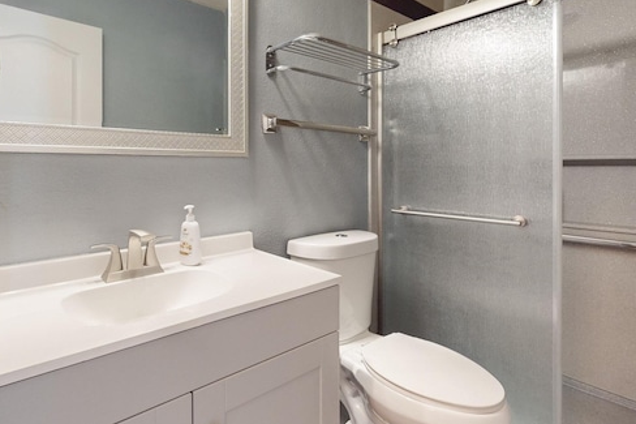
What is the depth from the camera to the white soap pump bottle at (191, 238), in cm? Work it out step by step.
Edges: (187, 204), (191, 266)
Actual span parallel to the image plane ~ 19.2 cm
Apparent span = sqrt((191 - 187)**2 + (266 - 204)**2) = 62 px
Focal length ~ 360 px
Depth = focal length * actual span / apparent span = 360 * 19.2 / 62 = 111.5 cm
